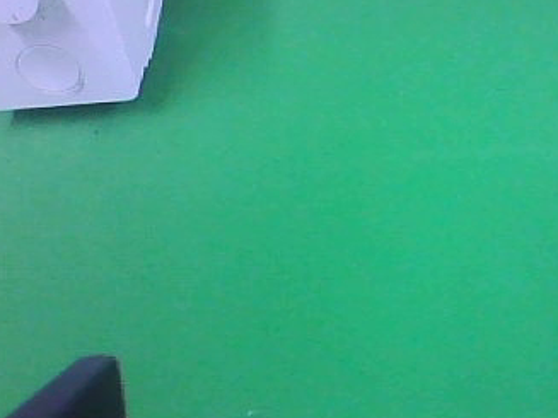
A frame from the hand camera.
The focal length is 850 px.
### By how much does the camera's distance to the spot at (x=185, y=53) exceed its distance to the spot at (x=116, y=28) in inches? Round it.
3 in

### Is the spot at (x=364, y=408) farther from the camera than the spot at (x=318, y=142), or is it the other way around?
The spot at (x=318, y=142)

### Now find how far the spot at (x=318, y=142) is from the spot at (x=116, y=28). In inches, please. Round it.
5 in

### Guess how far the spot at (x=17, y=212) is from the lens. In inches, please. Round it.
20 in

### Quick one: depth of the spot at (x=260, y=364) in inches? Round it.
16 in

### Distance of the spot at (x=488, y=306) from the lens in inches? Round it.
16 in

